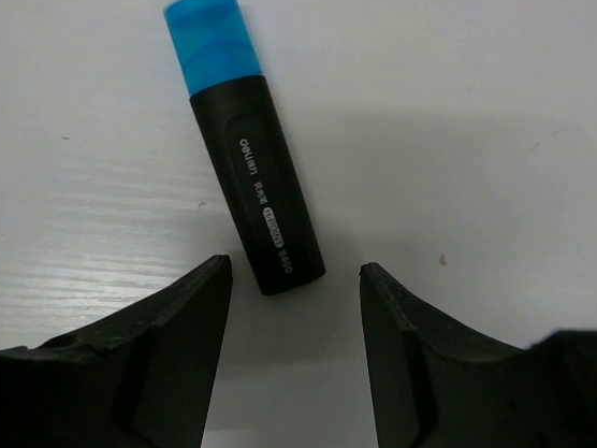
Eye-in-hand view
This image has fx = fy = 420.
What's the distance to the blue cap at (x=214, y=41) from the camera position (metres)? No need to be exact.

0.14 metres.

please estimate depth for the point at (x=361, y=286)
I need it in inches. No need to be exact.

5 inches.

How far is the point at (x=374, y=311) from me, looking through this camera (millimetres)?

112 millimetres.

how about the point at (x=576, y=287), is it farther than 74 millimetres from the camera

Yes.

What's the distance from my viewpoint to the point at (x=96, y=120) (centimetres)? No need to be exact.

15 centimetres.

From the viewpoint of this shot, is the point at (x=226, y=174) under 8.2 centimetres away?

No.

